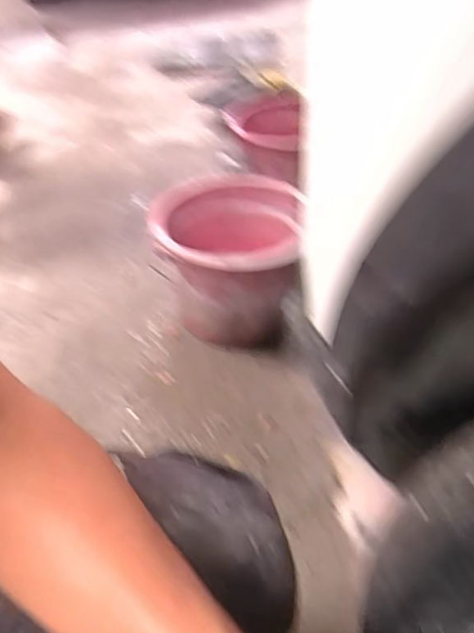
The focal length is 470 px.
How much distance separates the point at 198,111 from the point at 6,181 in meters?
0.686

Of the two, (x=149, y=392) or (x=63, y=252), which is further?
(x=63, y=252)

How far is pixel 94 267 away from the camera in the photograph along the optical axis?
1.048m

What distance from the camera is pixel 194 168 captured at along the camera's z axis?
55.48 inches

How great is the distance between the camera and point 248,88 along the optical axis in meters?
1.766

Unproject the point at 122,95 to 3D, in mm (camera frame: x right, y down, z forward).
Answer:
(-447, -840, 1805)

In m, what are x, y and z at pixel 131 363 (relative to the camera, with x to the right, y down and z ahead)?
(-0.198, 0.087, 0.848)

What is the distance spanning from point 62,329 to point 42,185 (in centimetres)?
64.9

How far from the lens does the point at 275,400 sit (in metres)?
0.786

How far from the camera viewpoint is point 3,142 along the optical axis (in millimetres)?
1508

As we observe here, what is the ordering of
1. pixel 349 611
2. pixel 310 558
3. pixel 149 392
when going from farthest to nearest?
pixel 149 392
pixel 310 558
pixel 349 611

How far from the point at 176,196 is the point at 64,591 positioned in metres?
0.805

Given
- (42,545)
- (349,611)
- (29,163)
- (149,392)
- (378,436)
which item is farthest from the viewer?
(29,163)

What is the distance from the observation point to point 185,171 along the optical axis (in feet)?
4.667

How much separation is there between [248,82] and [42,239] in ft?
3.407

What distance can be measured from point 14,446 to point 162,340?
646 millimetres

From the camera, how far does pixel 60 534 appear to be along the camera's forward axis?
222 mm

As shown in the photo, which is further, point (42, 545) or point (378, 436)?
point (378, 436)

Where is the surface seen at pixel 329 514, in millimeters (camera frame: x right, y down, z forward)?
(123, 273, 660)

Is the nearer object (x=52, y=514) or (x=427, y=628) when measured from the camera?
(x=52, y=514)

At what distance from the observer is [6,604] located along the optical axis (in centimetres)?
25.4

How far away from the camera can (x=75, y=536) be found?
221 mm

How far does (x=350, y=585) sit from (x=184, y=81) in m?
1.838
